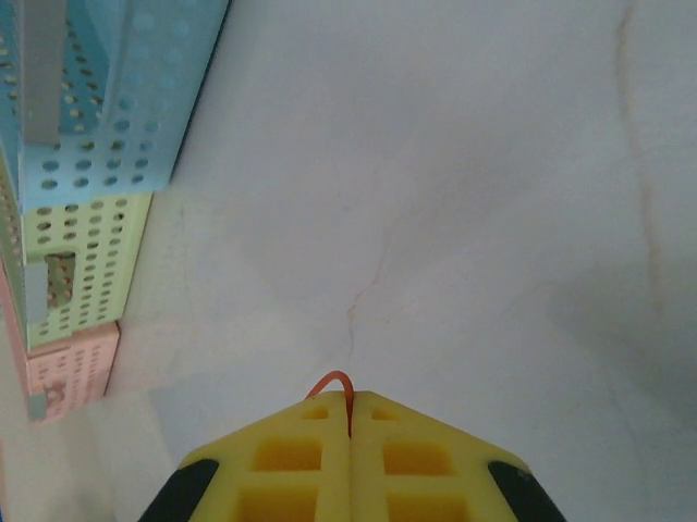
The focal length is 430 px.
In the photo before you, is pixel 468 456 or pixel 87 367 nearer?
pixel 468 456

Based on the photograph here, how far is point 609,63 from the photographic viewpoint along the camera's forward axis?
0.092 meters

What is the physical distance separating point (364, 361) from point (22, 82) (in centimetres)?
17.8

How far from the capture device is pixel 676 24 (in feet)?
0.274

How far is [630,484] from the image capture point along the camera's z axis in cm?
10.2

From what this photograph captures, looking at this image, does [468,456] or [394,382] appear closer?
[468,456]

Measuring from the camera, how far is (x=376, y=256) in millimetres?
154

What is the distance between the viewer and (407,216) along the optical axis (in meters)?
0.141

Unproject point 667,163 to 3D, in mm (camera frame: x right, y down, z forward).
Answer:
(66, -20, 88)

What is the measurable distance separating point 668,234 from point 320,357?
13.6cm

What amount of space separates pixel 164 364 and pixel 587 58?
358 millimetres

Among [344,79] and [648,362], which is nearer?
[648,362]

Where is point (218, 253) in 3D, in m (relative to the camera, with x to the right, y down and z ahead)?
(-0.075, -0.004, 0.250)

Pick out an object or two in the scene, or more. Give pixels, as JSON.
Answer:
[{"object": "orange wire", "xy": [337, 374]}]

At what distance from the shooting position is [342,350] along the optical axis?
0.177 metres

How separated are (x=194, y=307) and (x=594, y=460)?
0.808ft

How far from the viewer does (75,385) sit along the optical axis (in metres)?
0.478

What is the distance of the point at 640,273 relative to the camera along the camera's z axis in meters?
0.094
